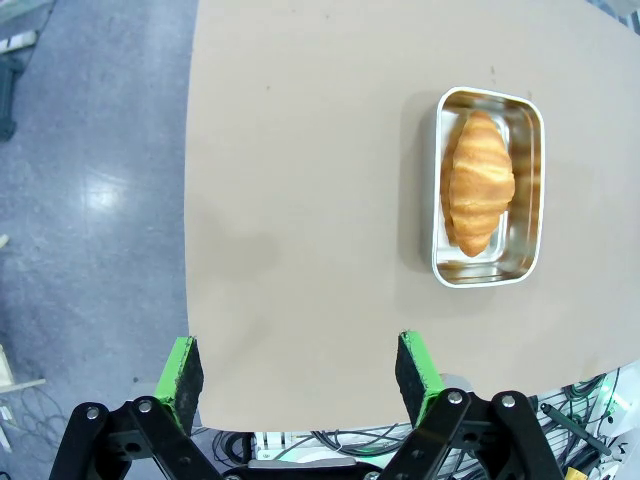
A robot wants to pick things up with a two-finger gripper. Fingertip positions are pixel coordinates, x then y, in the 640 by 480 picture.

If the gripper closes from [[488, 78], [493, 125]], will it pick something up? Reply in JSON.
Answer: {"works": true}

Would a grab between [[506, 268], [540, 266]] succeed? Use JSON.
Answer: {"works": false, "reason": "finger_hits_object"}

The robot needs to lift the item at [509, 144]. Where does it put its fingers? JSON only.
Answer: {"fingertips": [[470, 297], [476, 256]]}

